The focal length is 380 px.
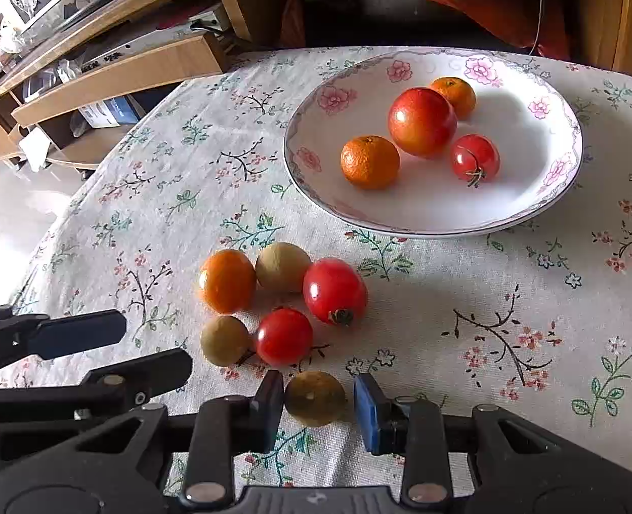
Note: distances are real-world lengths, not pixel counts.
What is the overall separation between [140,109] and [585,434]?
2.629ft

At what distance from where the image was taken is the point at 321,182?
21.6cm

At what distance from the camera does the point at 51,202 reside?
3.994 ft

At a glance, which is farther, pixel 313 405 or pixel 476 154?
pixel 476 154

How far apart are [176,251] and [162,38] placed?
362 millimetres

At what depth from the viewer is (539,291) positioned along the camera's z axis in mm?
162

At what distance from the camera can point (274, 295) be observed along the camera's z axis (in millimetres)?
206

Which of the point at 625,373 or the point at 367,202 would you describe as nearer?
the point at 625,373

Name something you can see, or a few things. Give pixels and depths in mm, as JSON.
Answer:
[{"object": "big red tomato", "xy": [420, 114], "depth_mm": 199}, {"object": "white flowered bowl", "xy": [561, 108], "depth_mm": 184}]

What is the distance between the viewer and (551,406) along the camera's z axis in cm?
13.2

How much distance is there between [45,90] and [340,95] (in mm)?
695

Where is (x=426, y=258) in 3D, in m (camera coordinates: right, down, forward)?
(0.058, 0.000, 0.194)

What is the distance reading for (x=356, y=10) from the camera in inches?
15.44

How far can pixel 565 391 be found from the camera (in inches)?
5.24

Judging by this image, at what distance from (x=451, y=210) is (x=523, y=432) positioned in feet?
0.474

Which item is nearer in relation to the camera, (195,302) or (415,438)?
(415,438)

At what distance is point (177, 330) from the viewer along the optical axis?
211mm

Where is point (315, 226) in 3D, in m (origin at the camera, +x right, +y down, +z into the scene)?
(0.000, -0.019, 0.227)
